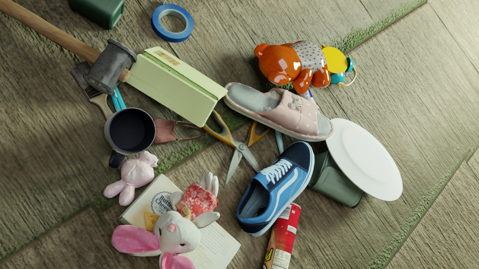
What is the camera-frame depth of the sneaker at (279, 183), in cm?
70.8
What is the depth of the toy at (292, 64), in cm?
83.2
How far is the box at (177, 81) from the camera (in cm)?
70.8
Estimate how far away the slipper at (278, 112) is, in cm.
78.2
